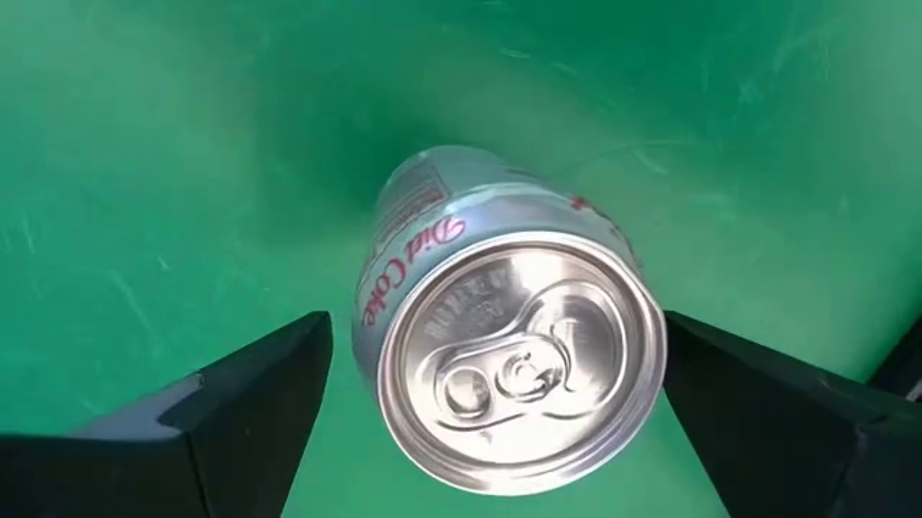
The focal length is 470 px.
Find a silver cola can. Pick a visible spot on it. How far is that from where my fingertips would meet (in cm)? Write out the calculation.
Where the fingertips would meet: pixel (505, 338), depth ≈ 10.9 cm
Silver cola can: pixel (510, 324), depth ≈ 9.7 cm
Forward = object depth - fingertip depth = 9.7 - 10.9 = -1.2 cm
Right of the fingertips ≈ 0.0 cm
Down from the fingertips ≈ -0.5 cm
Straight-line distance = √(forward² + right² + down²) = √((-1.2)² + 0.0² + (-0.5)²) = 1.3 cm
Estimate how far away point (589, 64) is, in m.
0.195
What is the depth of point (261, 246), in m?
0.201
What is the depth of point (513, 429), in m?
0.104
